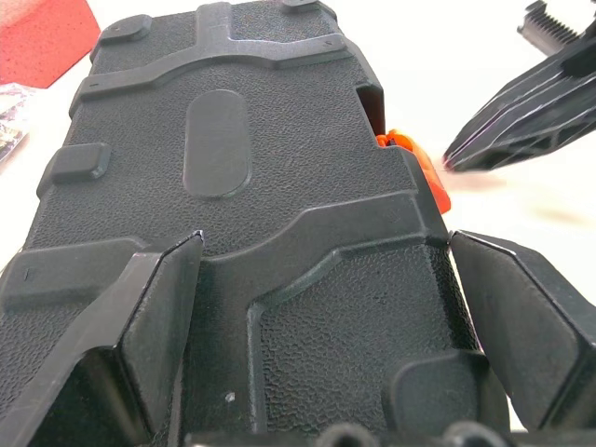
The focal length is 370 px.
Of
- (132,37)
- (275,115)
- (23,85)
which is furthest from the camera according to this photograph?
(23,85)

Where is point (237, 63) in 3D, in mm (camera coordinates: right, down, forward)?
(-26, -71, 163)

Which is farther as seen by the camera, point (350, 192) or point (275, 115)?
point (275, 115)

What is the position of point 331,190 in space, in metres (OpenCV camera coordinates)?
(0.011, -0.011, 0.116)

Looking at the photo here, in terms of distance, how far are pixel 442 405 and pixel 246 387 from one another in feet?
0.141

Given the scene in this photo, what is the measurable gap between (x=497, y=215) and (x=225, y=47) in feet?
0.495

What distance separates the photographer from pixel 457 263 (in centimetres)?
9.6

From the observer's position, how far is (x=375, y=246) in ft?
0.336

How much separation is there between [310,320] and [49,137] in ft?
0.747

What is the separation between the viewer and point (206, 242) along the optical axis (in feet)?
0.360

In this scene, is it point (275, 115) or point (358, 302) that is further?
point (275, 115)

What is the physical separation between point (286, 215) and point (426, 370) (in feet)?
0.185

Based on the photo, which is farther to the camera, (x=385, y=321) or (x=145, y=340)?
(x=385, y=321)

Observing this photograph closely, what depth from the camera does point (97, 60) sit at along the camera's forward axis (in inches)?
7.19

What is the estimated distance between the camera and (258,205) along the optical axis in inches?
4.55

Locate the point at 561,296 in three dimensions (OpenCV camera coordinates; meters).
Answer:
(0.046, 0.013, 0.064)

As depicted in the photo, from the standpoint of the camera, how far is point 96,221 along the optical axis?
0.119 meters

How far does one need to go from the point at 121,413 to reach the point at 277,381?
3.5 centimetres

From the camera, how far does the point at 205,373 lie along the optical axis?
8.7cm

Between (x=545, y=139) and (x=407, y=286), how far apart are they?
9.7 cm

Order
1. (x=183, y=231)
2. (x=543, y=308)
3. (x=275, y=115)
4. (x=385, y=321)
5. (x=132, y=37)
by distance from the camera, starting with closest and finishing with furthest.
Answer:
(x=543, y=308), (x=385, y=321), (x=183, y=231), (x=275, y=115), (x=132, y=37)

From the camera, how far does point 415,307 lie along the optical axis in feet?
0.305

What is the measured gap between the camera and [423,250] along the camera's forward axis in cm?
10.2
